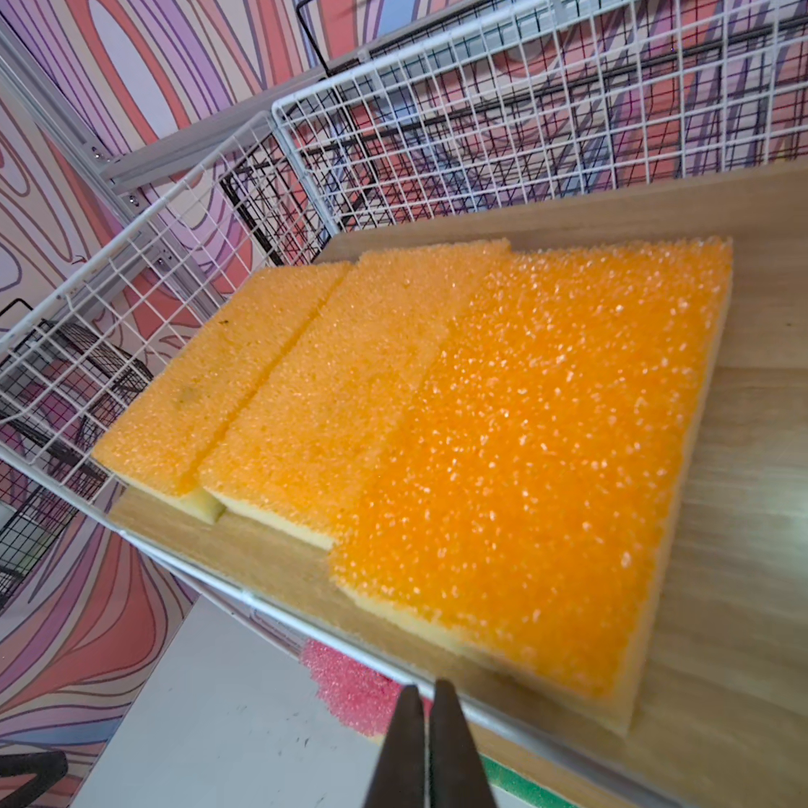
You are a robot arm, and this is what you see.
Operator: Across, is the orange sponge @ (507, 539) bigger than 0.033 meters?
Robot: yes
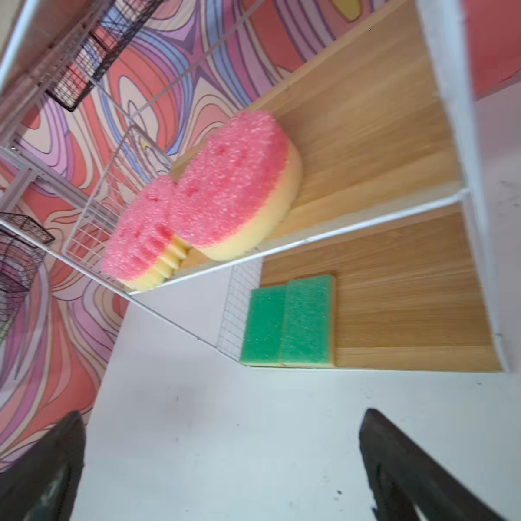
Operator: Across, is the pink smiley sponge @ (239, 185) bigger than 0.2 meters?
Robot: no
